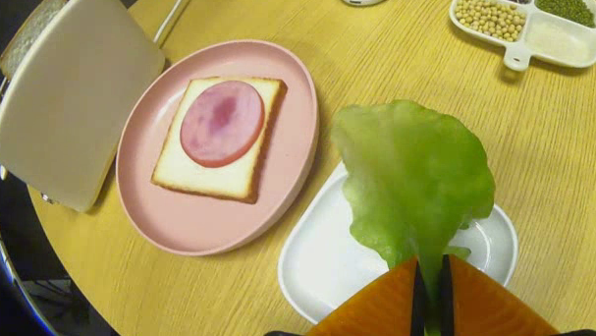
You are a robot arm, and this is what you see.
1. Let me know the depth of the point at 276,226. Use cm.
24 cm.
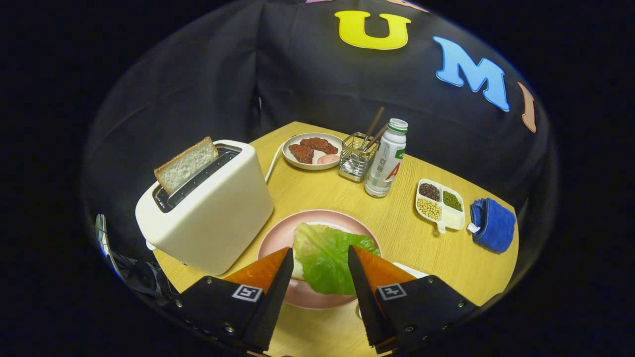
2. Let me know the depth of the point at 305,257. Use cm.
21 cm.
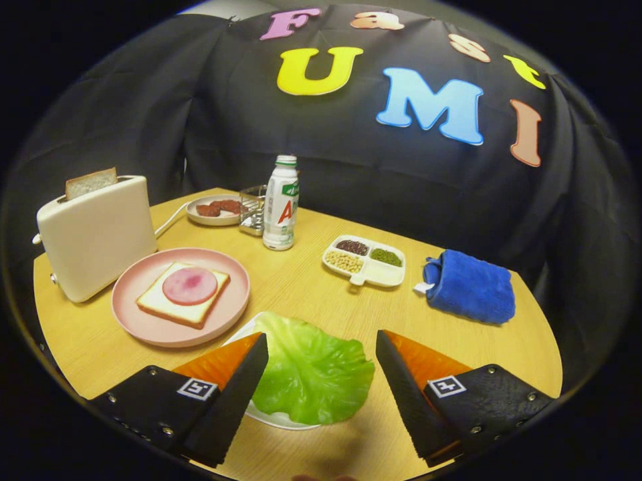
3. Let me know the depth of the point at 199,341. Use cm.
17 cm.
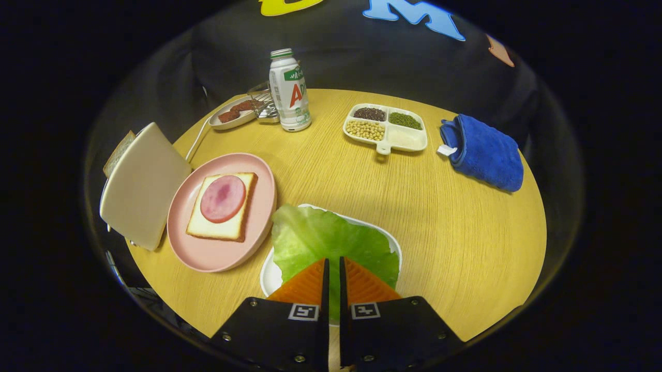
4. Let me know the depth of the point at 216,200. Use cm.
21 cm.
